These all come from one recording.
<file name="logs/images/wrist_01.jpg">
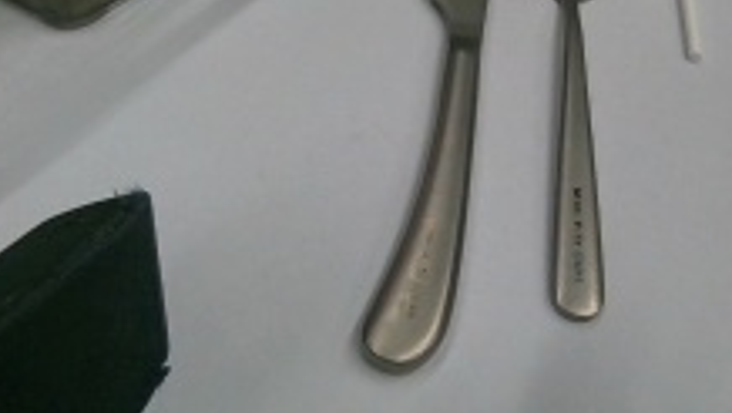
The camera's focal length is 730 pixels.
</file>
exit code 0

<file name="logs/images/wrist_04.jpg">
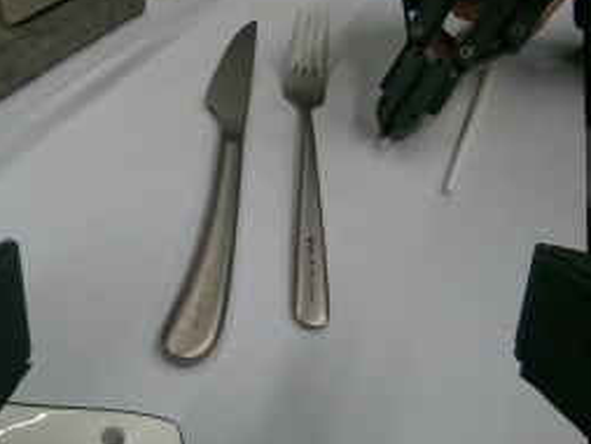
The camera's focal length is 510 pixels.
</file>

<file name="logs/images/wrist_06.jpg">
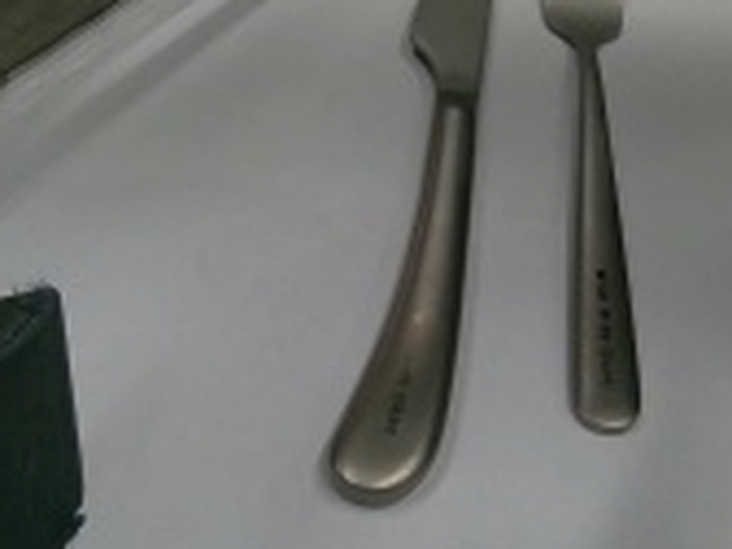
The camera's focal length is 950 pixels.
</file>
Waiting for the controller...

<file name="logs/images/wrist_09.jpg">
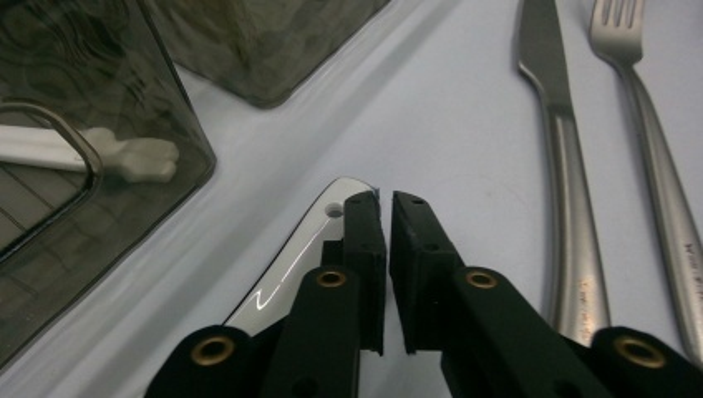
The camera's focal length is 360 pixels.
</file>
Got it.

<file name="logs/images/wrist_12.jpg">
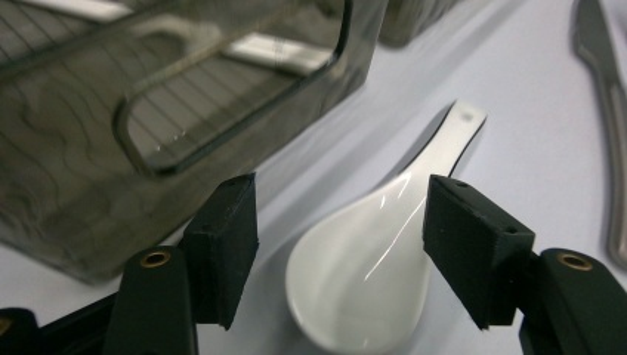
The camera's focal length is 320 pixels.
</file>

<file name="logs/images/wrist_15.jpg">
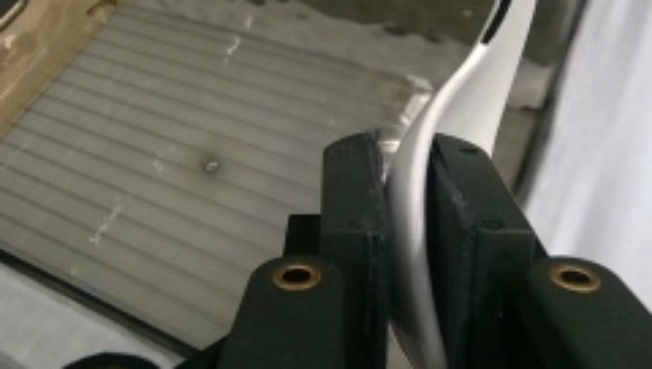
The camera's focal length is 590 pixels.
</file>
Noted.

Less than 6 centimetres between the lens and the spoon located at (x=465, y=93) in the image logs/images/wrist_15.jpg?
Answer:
no
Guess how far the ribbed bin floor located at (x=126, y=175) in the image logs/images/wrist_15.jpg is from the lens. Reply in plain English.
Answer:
As far as I can tell, the ribbed bin floor located at (x=126, y=175) in the image logs/images/wrist_15.jpg is 26.6 centimetres from the camera.
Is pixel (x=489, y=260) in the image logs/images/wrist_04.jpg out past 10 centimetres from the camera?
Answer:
yes
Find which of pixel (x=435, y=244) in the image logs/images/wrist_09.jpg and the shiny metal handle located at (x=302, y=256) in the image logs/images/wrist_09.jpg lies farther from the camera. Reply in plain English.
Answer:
Of the two, pixel (x=435, y=244) in the image logs/images/wrist_09.jpg and the shiny metal handle located at (x=302, y=256) in the image logs/images/wrist_09.jpg, the farther is the shiny metal handle located at (x=302, y=256) in the image logs/images/wrist_09.jpg.
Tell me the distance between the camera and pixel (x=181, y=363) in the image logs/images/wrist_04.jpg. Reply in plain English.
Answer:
Pixel (x=181, y=363) in the image logs/images/wrist_04.jpg appears at a camera distance of 15.7 centimetres.
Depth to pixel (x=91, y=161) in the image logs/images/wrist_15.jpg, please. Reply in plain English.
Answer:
From where the picture was taken, pixel (x=91, y=161) in the image logs/images/wrist_15.jpg is about 27.3 centimetres away.
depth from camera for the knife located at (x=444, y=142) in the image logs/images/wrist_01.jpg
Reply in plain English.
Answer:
Seen from the camera, the knife located at (x=444, y=142) in the image logs/images/wrist_01.jpg lies at a depth of 20.2 centimetres.
